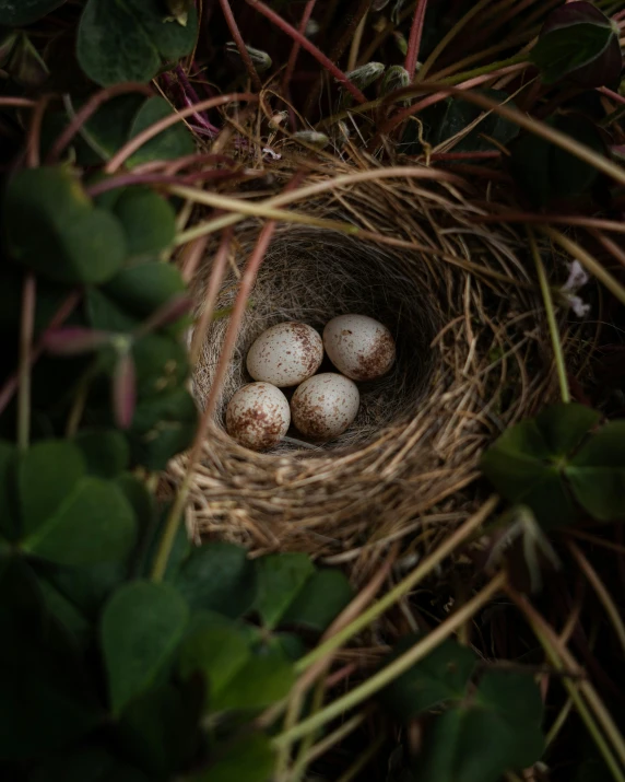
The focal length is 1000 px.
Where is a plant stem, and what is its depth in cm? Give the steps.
Location: (396, 665)
Opposite edges: (275, 746), (505, 582)
Size in the image = sqrt((505 - 275)^2 + (746 - 582)^2) = 282 px
True size ≈ 5.3 cm
Depth = focal length * true size / size in the image = 1000 * 5.3 / 282 = 18.8 cm
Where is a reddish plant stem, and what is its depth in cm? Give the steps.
Location: (162, 179)
Opposite edges: (85, 188), (243, 173)
Size in the image = sqrt((243 - 85)^2 + (188 - 173)^2) = 159 px
True size ≈ 3.0 cm
Depth = focal length * true size / size in the image = 1000 * 3.0 / 159 = 18.9 cm
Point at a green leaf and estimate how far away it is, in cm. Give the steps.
Location: (140, 638)
Opposite edges: (115, 713), (157, 584)
Size in the image = sqrt((157 - 115)^2 + (713 - 584)^2) = 136 px
True size ≈ 2.4 cm
Depth = focal length * true size / size in the image = 1000 * 2.4 / 136 = 17.6 cm
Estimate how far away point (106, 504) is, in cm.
17.3
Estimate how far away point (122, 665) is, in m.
0.173
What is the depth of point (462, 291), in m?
0.245
